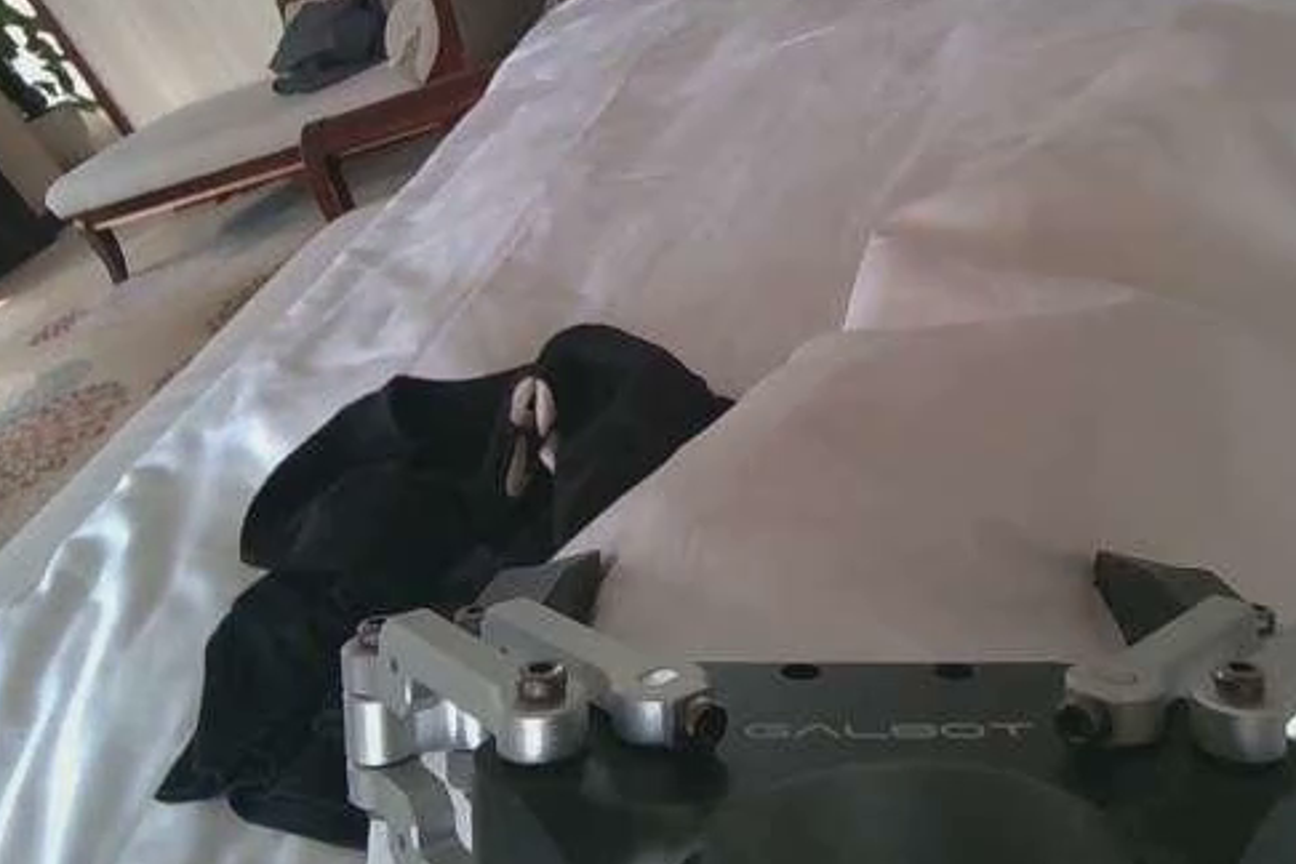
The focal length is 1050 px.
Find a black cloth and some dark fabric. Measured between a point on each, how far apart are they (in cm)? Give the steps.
Black cloth: at (390, 513), depth ≈ 52.3 cm
Dark fabric: at (337, 38), depth ≈ 329.3 cm
Gap across the image ≈ 162.6 cm
Depth gap = 329.3 − 52.3 = 277.0 cm
Straight-line distance = √(gap across the image² + depth gap²) = √(162.6² + 277.0²) = 321.2 cm
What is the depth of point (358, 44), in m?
3.316
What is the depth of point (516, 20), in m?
3.400
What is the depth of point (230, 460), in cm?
75.9
